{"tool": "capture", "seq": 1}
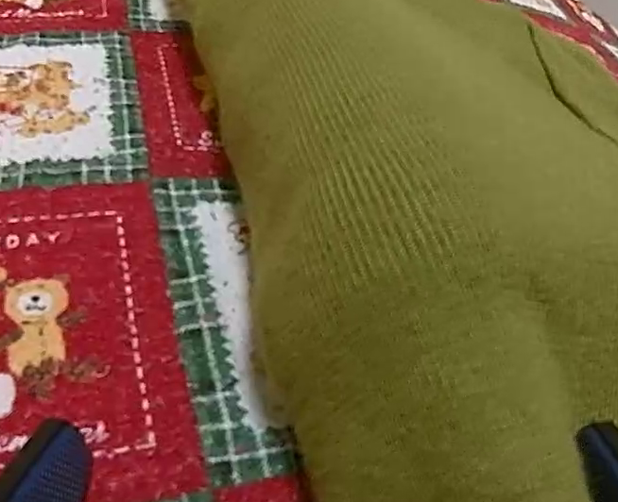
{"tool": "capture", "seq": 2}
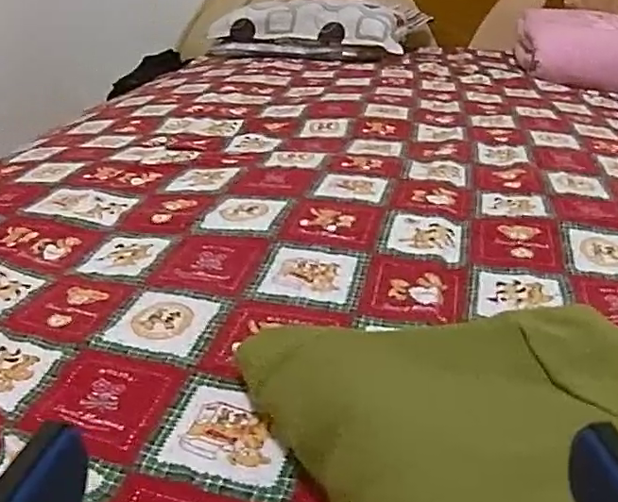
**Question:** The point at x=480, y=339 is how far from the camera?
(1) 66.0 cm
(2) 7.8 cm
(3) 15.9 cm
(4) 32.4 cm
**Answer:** (4) 32.4 cm

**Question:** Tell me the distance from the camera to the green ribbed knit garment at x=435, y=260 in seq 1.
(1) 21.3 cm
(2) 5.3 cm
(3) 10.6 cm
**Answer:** (3) 10.6 cm

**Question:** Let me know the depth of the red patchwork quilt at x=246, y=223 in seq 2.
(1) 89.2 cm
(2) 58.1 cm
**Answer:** (2) 58.1 cm

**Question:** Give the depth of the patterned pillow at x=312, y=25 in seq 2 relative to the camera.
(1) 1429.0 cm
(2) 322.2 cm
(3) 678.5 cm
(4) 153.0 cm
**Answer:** (4) 153.0 cm

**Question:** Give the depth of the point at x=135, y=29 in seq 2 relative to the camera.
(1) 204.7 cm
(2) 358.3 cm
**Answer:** (1) 204.7 cm

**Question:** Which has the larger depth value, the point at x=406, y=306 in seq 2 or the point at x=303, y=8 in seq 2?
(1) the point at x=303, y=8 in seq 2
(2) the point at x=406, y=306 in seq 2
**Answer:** (1) the point at x=303, y=8 in seq 2

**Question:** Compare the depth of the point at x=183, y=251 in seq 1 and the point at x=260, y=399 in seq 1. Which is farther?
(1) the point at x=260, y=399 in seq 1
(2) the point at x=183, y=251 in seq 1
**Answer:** (2) the point at x=183, y=251 in seq 1

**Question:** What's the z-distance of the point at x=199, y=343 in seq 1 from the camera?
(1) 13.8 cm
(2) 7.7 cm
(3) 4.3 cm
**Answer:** (1) 13.8 cm

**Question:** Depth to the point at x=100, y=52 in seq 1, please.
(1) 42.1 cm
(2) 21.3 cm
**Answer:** (2) 21.3 cm

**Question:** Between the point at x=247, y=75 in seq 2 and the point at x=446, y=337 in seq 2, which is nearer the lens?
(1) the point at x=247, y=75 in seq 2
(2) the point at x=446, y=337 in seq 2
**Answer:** (2) the point at x=446, y=337 in seq 2

